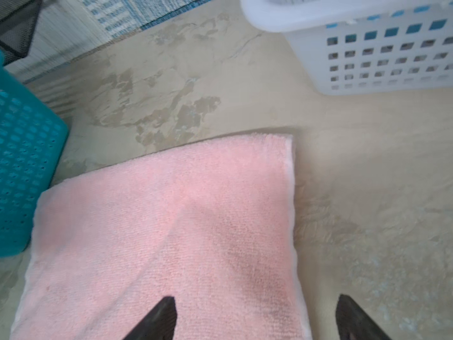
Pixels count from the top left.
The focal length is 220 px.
Q: Which way is the white basket @ [377, 45], left or right of the gripper jaws?
A. left
B. right
A: B
Q: Give the fingertip-relative position of the teal basket @ [9, 133], gripper frame.
A. right 31.0 cm, down 2.3 cm, forward 21.5 cm
B. left 31.0 cm, down 2.3 cm, forward 21.5 cm
C. left 31.0 cm, up 2.3 cm, forward 21.5 cm
D. right 31.0 cm, up 2.3 cm, forward 21.5 cm
A: C
Q: sideways offset the pink towel @ [175, 222] vs gripper
A. left 8.1 cm
B. right 8.1 cm
A: A
Q: would 20 cm of forward travel leave the gripper short of the pink towel @ [175, 222]
A. No
B. Yes
A: A
Q: How far must the end effector move forward until its tips are level with the white basket @ [377, 45]?
A. 9.1 cm
B. 19.1 cm
A: A
